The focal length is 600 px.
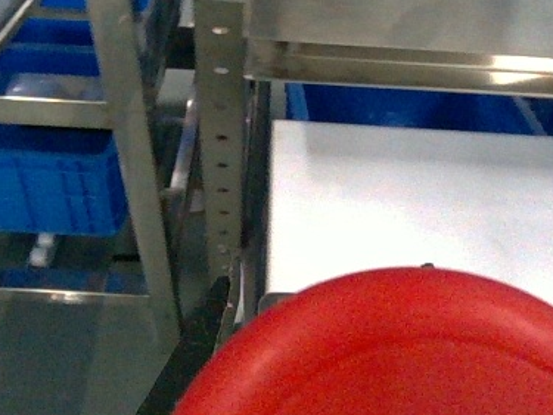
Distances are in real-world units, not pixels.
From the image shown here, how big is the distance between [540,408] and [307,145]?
0.408 meters

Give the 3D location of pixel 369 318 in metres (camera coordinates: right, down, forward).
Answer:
(0.014, 0.016, 0.090)

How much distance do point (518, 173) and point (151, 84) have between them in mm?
359

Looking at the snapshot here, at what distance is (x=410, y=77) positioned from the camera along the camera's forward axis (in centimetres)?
40.6

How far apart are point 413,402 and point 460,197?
1.277 ft

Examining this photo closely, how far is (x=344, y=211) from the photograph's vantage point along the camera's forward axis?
1.435ft

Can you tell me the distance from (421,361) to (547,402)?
0.060 ft

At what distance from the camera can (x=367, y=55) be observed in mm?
405

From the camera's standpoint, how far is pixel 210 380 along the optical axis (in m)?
0.074

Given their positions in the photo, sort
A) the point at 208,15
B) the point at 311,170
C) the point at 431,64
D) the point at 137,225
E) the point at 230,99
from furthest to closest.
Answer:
the point at 137,225 > the point at 230,99 > the point at 208,15 > the point at 311,170 > the point at 431,64

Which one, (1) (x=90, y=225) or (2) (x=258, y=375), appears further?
(1) (x=90, y=225)

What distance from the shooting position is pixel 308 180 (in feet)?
1.486

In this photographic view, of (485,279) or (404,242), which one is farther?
(404,242)

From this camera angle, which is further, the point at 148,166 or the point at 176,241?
the point at 176,241

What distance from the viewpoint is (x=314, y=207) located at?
439mm

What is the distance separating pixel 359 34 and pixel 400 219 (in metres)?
0.142

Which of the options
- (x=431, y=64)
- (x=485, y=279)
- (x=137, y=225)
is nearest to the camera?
(x=485, y=279)

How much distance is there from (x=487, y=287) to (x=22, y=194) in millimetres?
941

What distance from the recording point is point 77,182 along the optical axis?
2.961ft

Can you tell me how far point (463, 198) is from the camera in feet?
1.486

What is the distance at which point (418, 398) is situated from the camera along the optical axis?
85 millimetres

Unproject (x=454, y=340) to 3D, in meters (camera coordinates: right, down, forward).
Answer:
(0.025, 0.018, 0.084)

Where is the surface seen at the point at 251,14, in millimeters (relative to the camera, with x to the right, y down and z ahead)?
(-16, -120, 360)
